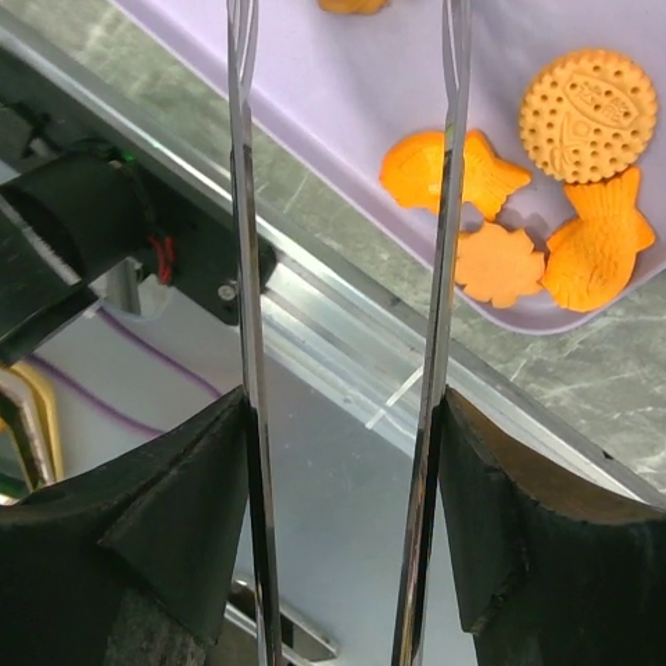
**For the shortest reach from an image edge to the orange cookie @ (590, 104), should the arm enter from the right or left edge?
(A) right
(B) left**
(A) right

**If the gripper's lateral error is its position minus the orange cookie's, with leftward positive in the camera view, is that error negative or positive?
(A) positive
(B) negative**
(A) positive

